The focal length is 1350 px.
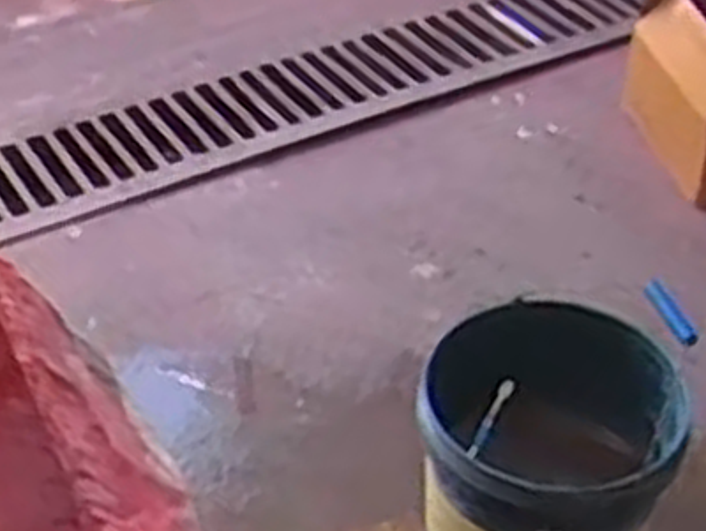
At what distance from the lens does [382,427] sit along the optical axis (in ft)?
6.832

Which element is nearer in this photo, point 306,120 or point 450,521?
point 450,521

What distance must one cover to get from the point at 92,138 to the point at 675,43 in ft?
3.595

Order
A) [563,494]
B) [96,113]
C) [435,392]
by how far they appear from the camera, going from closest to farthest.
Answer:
[563,494] → [435,392] → [96,113]

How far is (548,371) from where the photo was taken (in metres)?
1.662

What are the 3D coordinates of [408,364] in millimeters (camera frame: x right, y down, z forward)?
(87, 154, 2096)

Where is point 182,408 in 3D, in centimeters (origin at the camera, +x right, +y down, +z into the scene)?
(-24.3, 20.4, 192.2)

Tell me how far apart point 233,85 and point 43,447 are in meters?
1.836

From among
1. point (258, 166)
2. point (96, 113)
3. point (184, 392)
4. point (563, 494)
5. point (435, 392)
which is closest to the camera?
point (563, 494)

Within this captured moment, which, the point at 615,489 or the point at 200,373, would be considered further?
the point at 200,373

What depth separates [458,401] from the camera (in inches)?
64.02

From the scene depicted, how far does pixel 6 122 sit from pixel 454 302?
1038mm

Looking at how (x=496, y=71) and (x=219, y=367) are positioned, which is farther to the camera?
(x=496, y=71)

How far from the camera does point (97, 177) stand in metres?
2.429

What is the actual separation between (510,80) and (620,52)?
0.705 ft

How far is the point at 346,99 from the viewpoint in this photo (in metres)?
2.684

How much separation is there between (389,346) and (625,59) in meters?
0.829

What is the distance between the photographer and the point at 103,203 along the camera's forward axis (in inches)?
93.99

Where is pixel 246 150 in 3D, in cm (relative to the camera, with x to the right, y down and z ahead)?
(-19.7, -21.1, 248.3)

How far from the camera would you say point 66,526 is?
902 millimetres

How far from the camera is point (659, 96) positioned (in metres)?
2.495

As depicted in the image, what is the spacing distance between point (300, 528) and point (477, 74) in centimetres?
114.0

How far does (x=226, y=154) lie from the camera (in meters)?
2.476
